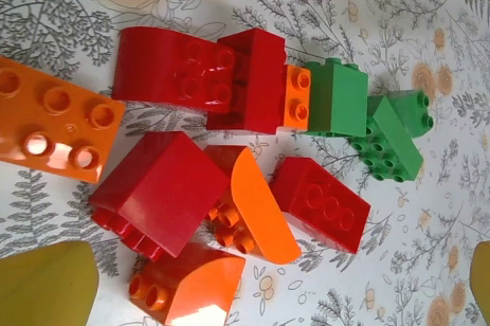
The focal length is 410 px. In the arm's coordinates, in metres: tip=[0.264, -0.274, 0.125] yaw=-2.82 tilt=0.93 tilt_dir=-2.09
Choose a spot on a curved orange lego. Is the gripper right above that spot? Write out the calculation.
Curved orange lego: pixel (185, 291)
Where the gripper would land: (145, 220)
Error right in the image ≈ 0.018 m
Error up in the image ≈ -0.029 m
Image right, in the arm's axes = (cos(yaw), sin(yaw)) = (cos(-2.82), sin(-2.82)) = (-0.949, -0.316)
Image up, in the arm's axes = (-sin(yaw), cos(yaw)) = (0.316, -0.949)
Move = error right × image right + error up × image up = 0.018 × (-0.949, -0.316) + (-0.029) × (0.316, -0.949) = (-0.026, 0.022) m
Goal = tip + move = (0.264, -0.274) + (-0.026, 0.022) = (0.238, -0.252) m
Length of the move = √((-0.026)² + 0.022²) = 0.034 m
Lined up (within 0.02 m)? 0.034 ≥ 0.02, so no
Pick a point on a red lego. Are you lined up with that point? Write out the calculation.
Red lego: pixel (307, 193)
Where the gripper would land: (145, 220)
Error right in the image ≈ 0.093 m
Error up in the image ≈ 0.003 m
Image right, in the arm's axes = (cos(yaw), sin(yaw)) = (cos(-2.82), sin(-2.82)) = (-0.949, -0.316)
Image up, in the arm's axes = (-sin(yaw), cos(yaw)) = (0.316, -0.949)
Move = error right × image right + error up × image up = 0.093 × (-0.949, -0.316) + 0.003 × (0.316, -0.949) = (-0.087, -0.032) m
Goal = tip + move = (0.264, -0.274) + (-0.087, -0.032) = (0.177, -0.306) m
Length of the move = √((-0.087)² + (-0.032)²) = 0.093 m
Lined up (within 0.02 m)? 0.093 ≥ 0.02, so no
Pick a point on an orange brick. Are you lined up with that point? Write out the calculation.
Orange brick: pixel (23, 116)
Where the gripper would land: (145, 220)
Error right in the image ≈ -0.038 m
Error up in the image ≈ 0.037 m
Image right, in the arm's axes = (cos(yaw), sin(yaw)) = (cos(-2.82), sin(-2.82)) = (-0.949, -0.316)
Image up, in the arm's axes = (-sin(yaw), cos(yaw)) = (0.316, -0.949)
Move = error right × image right + error up × image up = -0.038 × (-0.949, -0.316) + 0.037 × (0.316, -0.949) = (0.048, -0.023) m
Goal = tip + move = (0.264, -0.274) + (0.048, -0.023) = (0.312, -0.297) m
Length of the move = √(0.048² + (-0.023)²) = 0.053 m
Lined up (within 0.02 m)? 0.053 ≥ 0.02, so no
